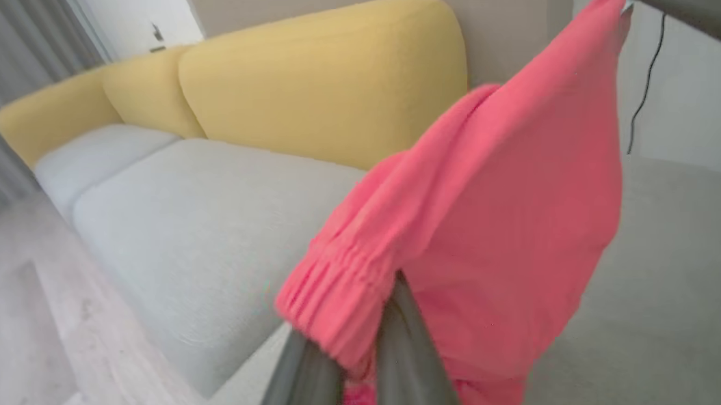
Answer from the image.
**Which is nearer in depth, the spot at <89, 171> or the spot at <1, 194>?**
spot at <89, 171>

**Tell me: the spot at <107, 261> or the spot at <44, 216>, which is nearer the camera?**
spot at <107, 261>

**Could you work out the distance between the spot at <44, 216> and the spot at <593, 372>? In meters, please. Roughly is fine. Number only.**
2.9

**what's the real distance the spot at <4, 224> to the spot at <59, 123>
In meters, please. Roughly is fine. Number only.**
0.9

